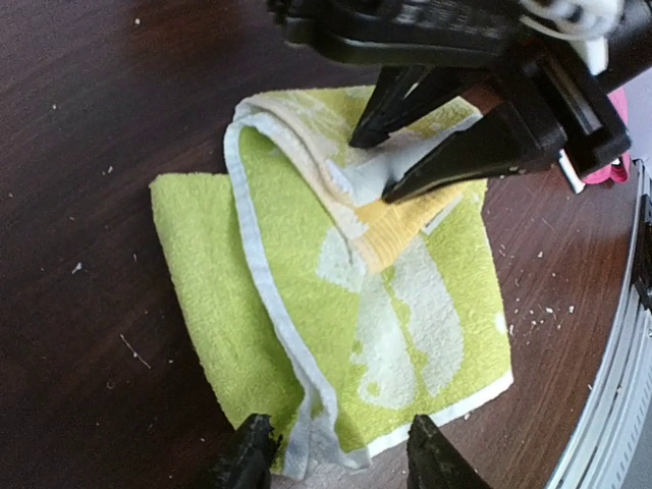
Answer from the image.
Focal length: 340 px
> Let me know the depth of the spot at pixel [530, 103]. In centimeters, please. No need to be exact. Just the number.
9
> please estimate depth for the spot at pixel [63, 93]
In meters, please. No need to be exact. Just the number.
0.13
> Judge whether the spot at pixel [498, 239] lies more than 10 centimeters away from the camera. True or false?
true
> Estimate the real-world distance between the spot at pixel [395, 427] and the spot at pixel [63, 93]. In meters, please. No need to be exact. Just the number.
0.24
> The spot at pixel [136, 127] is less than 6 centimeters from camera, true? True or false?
false
